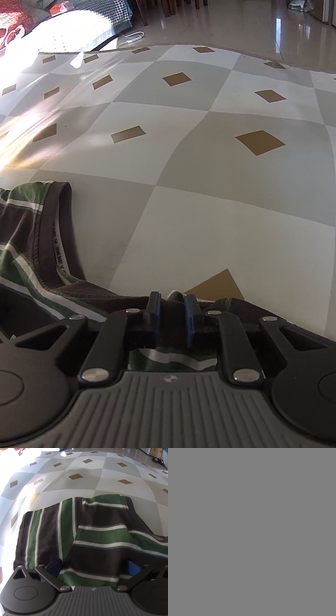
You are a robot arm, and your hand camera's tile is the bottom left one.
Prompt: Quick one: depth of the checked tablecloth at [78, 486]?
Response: Around 25.0 cm.

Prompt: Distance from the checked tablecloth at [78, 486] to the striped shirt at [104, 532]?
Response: approx 16.4 cm

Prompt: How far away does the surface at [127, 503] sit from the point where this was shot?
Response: The camera is 17.9 cm from the surface at [127, 503].

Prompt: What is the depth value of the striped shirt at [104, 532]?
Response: Depth: 16.1 cm.

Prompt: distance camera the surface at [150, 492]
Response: Its depth is about 21.9 cm.

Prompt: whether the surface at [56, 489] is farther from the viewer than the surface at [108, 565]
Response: Yes

